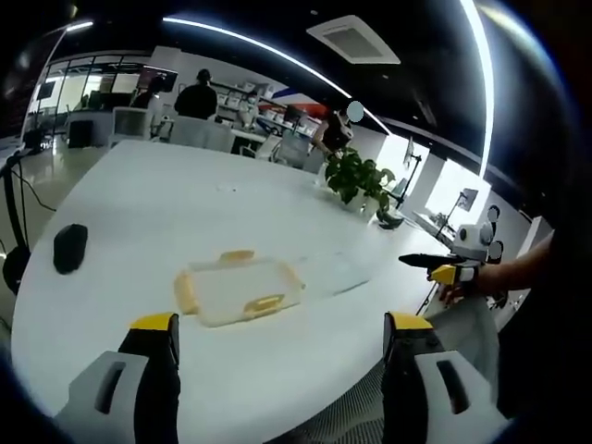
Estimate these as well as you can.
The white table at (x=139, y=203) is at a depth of 0.335 m.
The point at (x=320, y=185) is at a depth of 1.153 m.
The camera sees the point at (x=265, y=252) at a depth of 0.378 m.
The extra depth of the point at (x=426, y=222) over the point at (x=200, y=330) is 2.473 m.
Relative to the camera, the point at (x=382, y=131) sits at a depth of 5.361 m.
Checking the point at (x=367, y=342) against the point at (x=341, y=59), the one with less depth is the point at (x=367, y=342).
